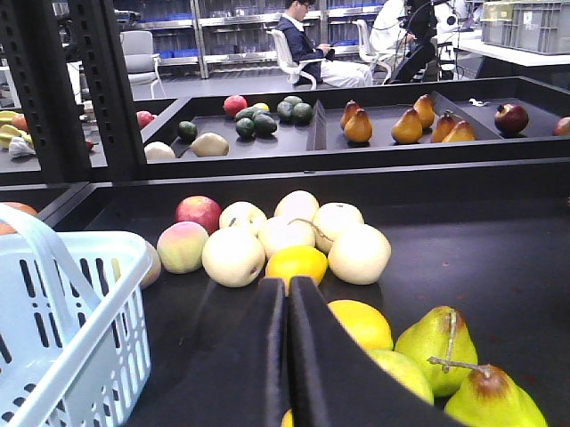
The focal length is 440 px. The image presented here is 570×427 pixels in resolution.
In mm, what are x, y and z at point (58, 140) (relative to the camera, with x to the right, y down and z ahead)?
(-427, -112, 845)

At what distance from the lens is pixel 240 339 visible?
0.084 m

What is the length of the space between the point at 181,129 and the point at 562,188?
3.143 ft

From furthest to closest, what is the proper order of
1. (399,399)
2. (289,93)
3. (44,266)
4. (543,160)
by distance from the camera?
(289,93) > (543,160) > (44,266) > (399,399)

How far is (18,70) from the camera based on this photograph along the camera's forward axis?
777 millimetres

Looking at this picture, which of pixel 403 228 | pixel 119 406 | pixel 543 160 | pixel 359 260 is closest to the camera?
pixel 119 406

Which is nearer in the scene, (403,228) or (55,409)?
(55,409)

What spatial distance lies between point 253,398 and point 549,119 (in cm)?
142.9

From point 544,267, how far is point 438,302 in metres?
0.176

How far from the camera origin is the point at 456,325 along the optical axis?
1.311 feet

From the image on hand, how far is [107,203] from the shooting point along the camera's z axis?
0.826 meters

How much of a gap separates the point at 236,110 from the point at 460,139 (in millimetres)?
768

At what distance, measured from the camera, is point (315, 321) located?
91mm

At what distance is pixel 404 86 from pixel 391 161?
719mm

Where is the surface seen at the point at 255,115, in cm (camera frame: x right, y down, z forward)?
(-8.5, -25.7, 133.3)

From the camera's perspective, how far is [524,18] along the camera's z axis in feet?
6.902

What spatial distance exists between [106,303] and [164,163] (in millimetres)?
601

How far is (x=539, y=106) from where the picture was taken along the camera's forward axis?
137.2 centimetres

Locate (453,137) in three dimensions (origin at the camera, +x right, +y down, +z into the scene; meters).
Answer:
(0.375, -0.138, 0.976)

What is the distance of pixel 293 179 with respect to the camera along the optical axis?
0.803 metres

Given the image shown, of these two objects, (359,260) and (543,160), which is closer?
(359,260)

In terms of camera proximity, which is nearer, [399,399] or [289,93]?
[399,399]

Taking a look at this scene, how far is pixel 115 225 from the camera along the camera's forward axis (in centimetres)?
80.8
